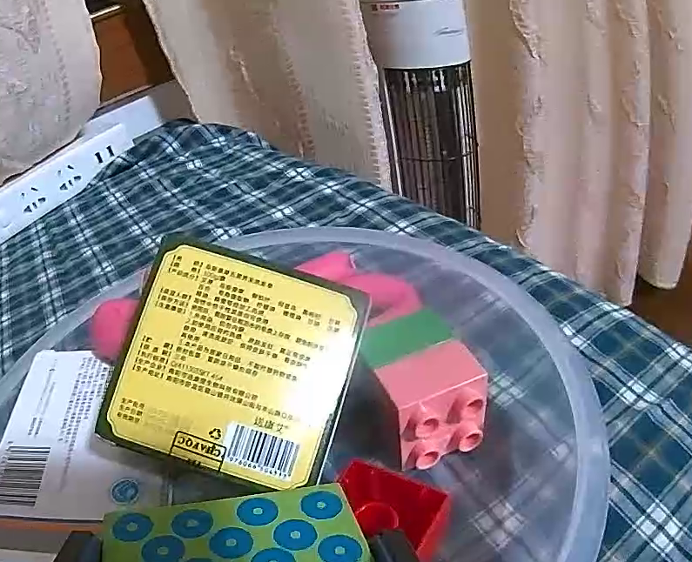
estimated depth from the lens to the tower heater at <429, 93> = 59.4cm
